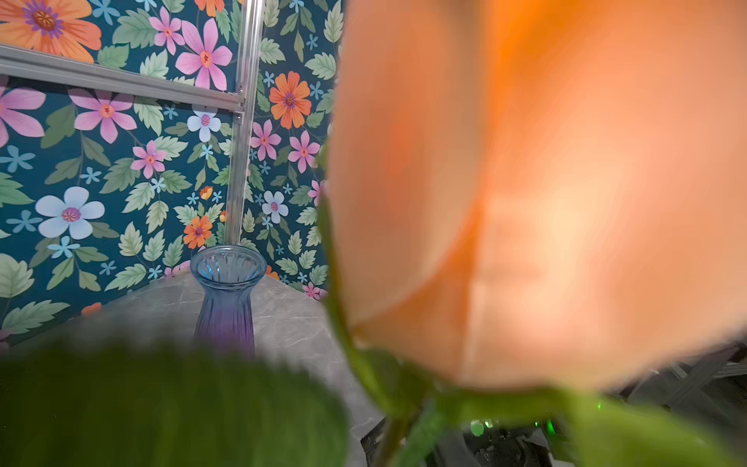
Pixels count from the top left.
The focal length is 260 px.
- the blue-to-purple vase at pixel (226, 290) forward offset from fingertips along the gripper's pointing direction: 21.9 cm
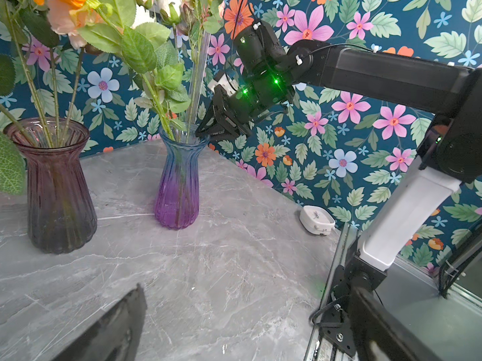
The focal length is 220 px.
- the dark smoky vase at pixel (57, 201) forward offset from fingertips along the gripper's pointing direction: 24.9 cm
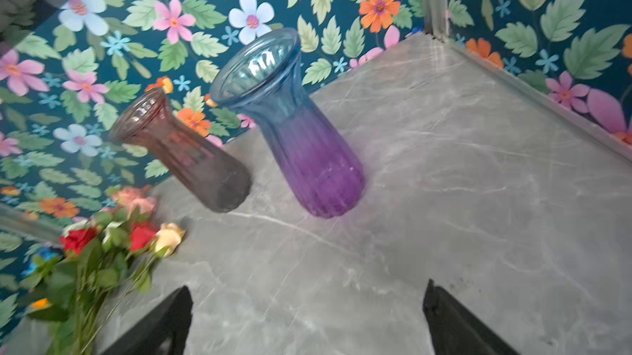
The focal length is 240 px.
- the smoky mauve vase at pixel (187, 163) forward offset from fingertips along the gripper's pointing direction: 28.0 cm
